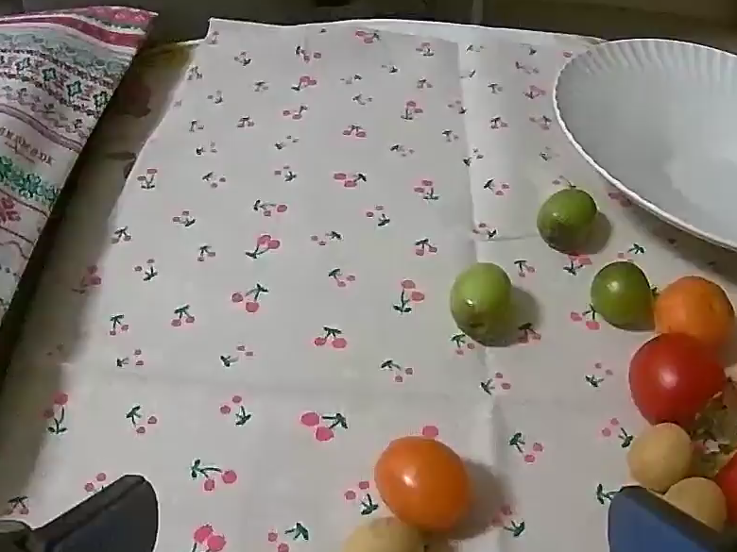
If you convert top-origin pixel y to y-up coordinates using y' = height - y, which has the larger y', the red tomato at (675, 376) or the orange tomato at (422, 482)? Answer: the red tomato
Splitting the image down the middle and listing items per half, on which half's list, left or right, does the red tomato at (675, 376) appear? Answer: right
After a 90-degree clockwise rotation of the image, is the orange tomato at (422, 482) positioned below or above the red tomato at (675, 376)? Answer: above
